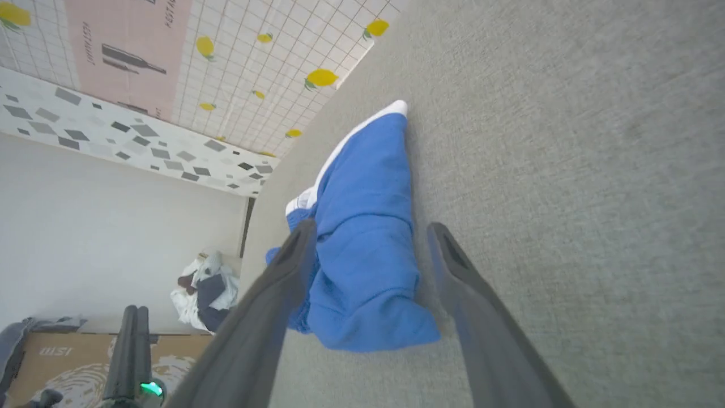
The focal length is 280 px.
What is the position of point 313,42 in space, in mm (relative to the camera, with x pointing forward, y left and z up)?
(837, 147, 482)

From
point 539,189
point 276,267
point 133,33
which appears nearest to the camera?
point 276,267

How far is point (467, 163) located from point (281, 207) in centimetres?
34.5

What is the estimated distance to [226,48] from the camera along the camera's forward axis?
2.798ft

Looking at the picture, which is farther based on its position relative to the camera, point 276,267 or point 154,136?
point 154,136

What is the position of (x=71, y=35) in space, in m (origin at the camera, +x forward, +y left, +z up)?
(0.791, 0.879, 0.502)

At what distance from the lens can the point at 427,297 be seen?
17.2cm

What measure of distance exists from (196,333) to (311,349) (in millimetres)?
1576

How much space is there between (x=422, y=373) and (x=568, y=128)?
15.3 cm

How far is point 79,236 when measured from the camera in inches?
53.13

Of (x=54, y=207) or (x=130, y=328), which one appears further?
(x=54, y=207)

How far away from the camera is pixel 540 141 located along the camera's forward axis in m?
0.136

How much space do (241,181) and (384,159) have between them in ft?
5.268

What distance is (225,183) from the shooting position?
164.4cm

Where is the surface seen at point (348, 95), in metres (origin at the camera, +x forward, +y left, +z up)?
(0.353, 0.017, 0.135)

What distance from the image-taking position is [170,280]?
1564 mm

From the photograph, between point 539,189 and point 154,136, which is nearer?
point 539,189

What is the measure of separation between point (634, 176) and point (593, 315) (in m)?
0.056

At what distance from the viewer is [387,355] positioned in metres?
0.191

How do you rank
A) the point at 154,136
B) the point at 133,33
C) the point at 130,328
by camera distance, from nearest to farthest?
1. the point at 130,328
2. the point at 133,33
3. the point at 154,136

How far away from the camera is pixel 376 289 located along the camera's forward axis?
0.463 feet

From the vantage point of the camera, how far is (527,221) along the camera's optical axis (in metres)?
0.133

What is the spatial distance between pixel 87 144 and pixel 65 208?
1.162 ft
